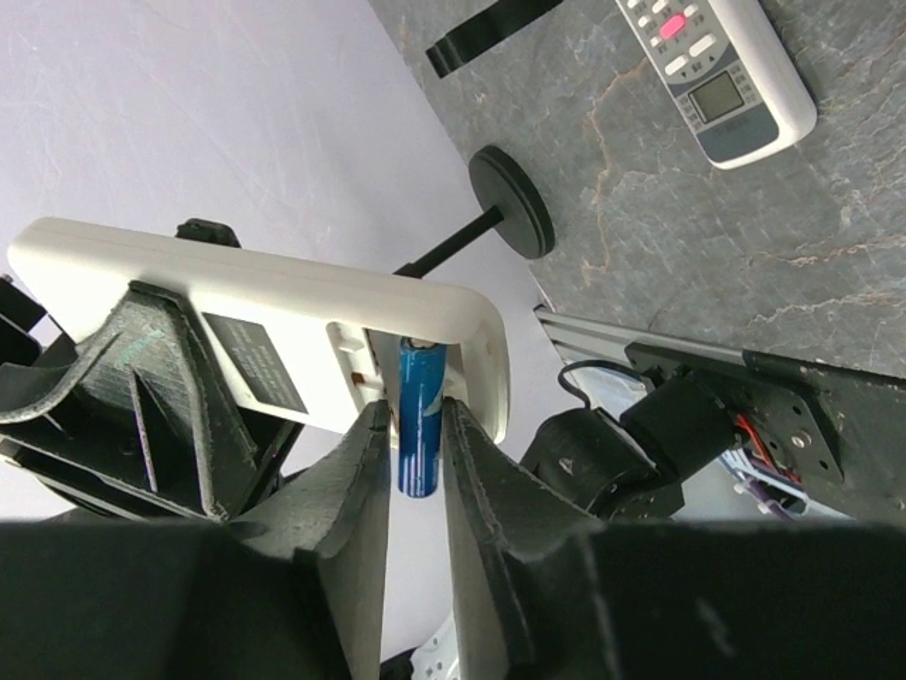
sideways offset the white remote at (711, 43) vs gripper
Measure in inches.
4.5 in to the right
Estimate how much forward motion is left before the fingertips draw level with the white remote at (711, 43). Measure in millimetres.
158 mm
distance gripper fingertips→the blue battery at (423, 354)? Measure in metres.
0.031 m
